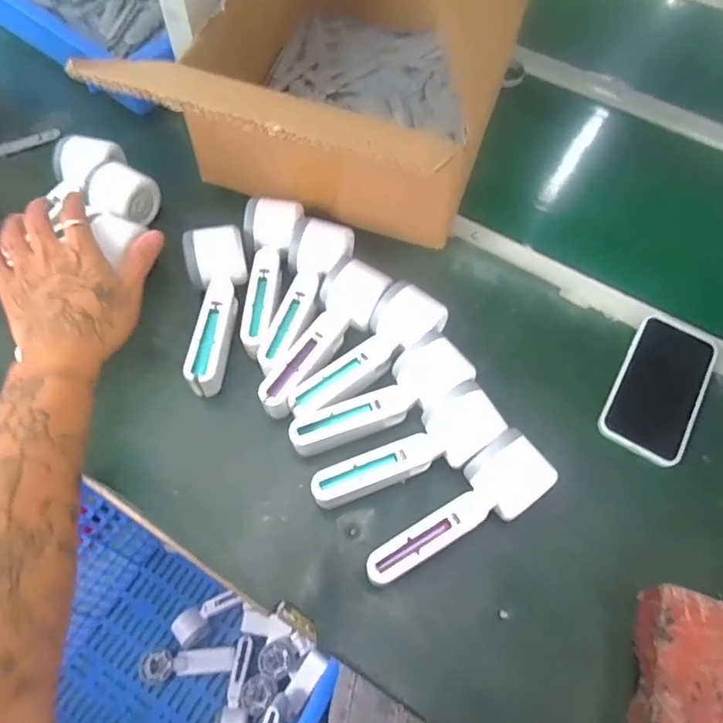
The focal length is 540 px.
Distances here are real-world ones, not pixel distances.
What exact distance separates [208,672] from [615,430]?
0.876m

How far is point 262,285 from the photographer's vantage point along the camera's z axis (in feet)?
1.676

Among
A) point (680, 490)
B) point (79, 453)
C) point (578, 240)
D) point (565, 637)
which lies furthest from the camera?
point (578, 240)

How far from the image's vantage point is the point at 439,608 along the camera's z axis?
423 mm

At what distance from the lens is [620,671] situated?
41.4 cm

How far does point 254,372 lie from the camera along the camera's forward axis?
1.675 ft

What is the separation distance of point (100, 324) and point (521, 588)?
0.391 metres

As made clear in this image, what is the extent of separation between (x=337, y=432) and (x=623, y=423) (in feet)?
0.860

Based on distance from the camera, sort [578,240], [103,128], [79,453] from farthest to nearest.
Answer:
[578,240]
[103,128]
[79,453]

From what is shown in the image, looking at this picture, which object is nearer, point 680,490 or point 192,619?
point 680,490

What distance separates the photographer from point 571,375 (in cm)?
51.4

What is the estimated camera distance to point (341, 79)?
0.670m

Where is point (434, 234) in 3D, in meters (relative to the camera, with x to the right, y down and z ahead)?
(0.075, -0.130, 0.550)

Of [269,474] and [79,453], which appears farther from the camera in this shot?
[269,474]

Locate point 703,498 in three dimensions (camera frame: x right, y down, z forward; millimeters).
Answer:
(299, 120, 471)

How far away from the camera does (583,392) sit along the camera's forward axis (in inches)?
19.97

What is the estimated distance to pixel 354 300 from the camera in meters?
0.506

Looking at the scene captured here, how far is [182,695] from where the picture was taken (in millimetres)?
1004

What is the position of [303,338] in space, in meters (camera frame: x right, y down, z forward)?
(-0.052, -0.021, 0.490)

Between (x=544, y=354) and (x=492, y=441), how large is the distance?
126mm

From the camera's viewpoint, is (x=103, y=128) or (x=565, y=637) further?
(x=103, y=128)

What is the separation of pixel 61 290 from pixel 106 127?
337mm

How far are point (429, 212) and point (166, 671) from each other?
0.963 metres
